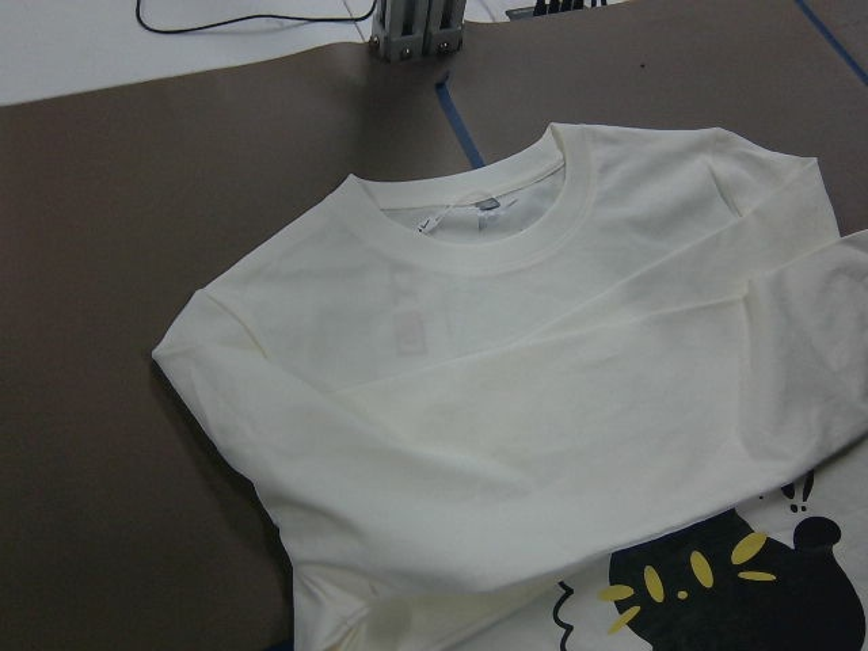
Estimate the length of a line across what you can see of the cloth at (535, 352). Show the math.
True span ≈ 27.1 cm
Edges: (449, 176), (630, 544)
Span in pixels = sqrt((630 - 449)^2 + (544 - 176)^2) = 410 px
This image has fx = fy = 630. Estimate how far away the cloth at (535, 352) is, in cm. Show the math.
Depth = focal length * true span / span in pixels = 630 * 27.1 / 410 = 41.6 cm
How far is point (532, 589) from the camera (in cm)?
33.4
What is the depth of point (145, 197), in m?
0.41
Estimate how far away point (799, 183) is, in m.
0.50
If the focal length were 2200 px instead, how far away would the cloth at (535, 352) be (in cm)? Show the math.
Depth = focal length * true span / span in pixels = 2200 * 27.1 / 410 = 145.4 cm
